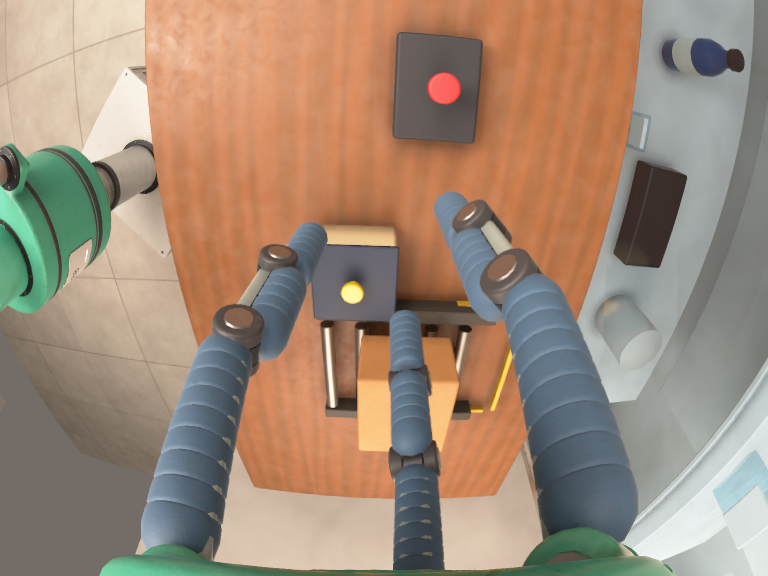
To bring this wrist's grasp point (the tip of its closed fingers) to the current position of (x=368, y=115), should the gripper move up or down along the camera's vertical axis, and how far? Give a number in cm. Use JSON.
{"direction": "up", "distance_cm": 27.4}

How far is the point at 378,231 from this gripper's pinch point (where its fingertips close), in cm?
48.7

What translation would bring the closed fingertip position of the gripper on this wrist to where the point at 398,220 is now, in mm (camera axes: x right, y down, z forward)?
(24, -113, 497)

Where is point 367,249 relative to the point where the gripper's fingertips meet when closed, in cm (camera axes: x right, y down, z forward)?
(-2.8, -5.3, 42.0)

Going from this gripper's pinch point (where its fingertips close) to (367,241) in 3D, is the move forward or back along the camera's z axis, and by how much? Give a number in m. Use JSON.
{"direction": "forward", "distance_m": 0.440}

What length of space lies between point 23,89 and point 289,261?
2291 mm

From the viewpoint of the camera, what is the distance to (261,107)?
556 mm

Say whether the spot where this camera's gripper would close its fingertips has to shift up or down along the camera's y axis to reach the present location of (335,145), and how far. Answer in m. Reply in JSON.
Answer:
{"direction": "up", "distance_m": 0.231}

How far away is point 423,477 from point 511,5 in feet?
2.137

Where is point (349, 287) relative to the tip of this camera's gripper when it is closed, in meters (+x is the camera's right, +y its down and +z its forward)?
(-0.057, 0.007, 0.424)

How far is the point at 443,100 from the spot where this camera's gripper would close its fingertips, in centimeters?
38.1

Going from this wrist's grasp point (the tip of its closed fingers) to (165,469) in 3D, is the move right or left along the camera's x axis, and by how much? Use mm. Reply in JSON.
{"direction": "left", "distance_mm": 44}

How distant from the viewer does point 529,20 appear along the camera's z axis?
469 mm

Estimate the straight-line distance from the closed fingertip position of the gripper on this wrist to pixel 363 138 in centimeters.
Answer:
48.6

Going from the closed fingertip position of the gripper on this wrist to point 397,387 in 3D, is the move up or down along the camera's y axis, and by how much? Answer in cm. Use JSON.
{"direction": "down", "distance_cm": 4.8}

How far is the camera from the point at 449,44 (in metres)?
0.465

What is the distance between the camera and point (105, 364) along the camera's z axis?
2015mm

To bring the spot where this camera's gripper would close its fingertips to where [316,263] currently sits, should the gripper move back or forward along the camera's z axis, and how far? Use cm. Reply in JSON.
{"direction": "back", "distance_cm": 1.9}

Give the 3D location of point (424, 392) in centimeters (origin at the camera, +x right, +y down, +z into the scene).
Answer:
(1.6, 4.2, 14.7)

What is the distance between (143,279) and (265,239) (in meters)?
1.416
